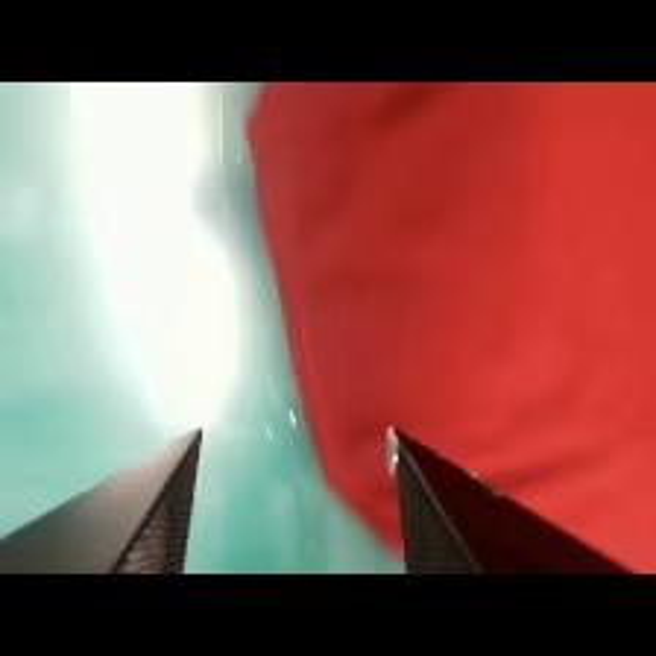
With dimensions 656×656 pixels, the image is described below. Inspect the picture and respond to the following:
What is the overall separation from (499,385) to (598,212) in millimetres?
83

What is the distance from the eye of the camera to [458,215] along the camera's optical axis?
11.20 inches

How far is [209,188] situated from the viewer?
28.2 centimetres

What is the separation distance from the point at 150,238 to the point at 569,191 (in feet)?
0.562

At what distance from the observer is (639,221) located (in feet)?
0.957

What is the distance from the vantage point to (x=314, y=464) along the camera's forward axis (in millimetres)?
327

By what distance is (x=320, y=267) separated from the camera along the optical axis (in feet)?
0.951

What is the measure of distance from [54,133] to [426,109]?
0.145 m

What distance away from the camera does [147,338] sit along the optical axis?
30.1 centimetres

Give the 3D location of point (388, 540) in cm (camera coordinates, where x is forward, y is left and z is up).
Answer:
(34.1, -4.0, -9.7)

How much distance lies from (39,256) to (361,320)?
13.5 centimetres

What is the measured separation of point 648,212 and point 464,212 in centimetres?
7.8

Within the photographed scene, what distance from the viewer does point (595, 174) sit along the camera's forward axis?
0.931ft

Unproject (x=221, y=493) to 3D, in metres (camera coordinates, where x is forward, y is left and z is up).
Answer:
(0.328, 0.039, -0.072)

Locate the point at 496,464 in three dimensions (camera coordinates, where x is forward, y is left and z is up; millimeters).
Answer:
(326, -88, -58)

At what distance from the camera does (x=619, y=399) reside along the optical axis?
31.7 cm

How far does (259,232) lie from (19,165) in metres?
0.098

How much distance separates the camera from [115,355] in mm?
302
